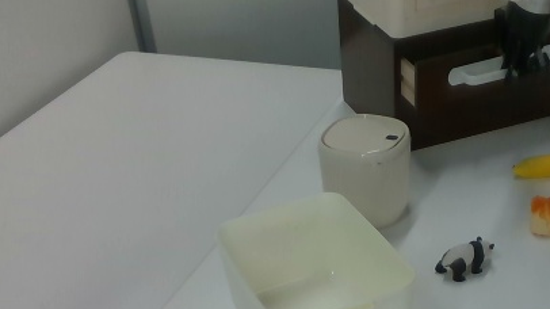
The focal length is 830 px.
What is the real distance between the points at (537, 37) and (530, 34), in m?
0.013
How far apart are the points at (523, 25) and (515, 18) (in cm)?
1.6
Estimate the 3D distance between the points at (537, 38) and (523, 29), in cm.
3.0
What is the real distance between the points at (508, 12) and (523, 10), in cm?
3.5
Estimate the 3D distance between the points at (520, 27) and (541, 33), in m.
0.033
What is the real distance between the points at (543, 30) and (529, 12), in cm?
4.3
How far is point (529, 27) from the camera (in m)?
1.210
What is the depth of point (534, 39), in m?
1.235
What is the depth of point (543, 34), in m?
1.227
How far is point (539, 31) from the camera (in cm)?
121.8
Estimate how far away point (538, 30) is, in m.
1.214
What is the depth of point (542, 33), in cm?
122.2
